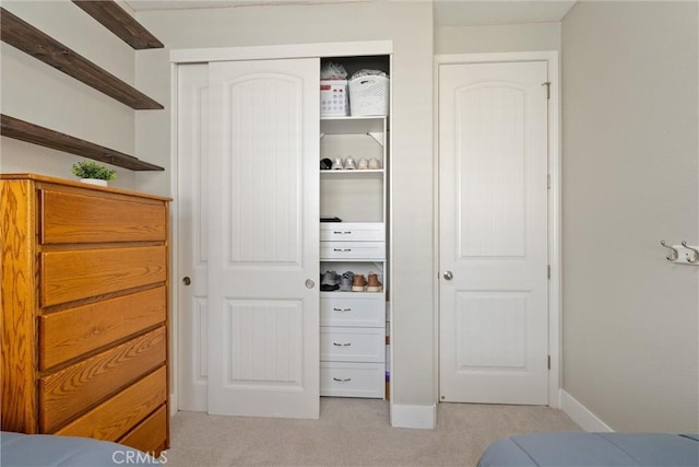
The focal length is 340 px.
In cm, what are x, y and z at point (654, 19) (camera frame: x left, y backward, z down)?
(-137, -153, -96)

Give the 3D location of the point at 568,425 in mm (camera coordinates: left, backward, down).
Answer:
(-1341, -2086, 1178)

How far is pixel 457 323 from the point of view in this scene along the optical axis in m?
2.39

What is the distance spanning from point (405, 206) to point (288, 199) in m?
0.73

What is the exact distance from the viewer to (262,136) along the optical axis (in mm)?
2160

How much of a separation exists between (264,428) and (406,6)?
2.68m

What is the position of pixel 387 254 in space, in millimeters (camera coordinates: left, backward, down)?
(-269, -2434, 148)

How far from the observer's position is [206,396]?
7.36 ft

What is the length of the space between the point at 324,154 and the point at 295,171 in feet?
1.89

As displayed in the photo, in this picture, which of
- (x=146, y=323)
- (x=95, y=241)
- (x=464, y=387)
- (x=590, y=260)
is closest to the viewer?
(x=95, y=241)

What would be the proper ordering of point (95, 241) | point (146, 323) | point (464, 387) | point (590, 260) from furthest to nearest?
1. point (464, 387)
2. point (590, 260)
3. point (146, 323)
4. point (95, 241)

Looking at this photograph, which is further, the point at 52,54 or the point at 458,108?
the point at 458,108

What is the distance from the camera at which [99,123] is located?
76.7 inches

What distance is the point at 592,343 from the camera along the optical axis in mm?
1981

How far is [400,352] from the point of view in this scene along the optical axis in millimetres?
2072

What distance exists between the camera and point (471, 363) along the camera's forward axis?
7.82 ft

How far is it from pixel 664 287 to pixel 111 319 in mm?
2320

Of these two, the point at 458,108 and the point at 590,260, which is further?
the point at 458,108

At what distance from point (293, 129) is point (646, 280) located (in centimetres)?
201

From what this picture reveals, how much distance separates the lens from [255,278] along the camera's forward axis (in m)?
2.16

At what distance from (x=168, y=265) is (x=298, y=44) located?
60.3 inches

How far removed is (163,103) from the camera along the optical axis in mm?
2230
